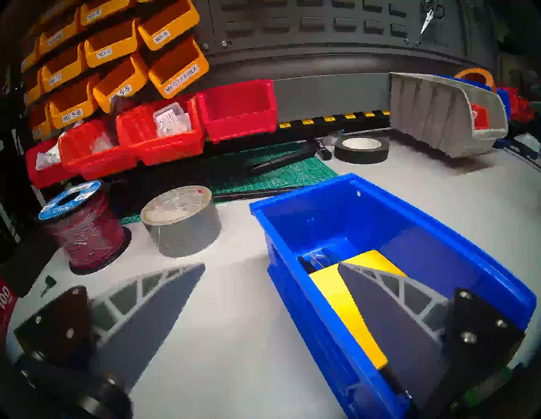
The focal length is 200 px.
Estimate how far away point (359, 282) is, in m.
0.087
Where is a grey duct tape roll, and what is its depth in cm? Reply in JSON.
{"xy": [181, 220], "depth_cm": 21.2}
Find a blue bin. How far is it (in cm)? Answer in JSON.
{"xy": [346, 216], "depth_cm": 20.5}
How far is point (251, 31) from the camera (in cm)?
34.0
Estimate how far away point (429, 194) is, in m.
0.278
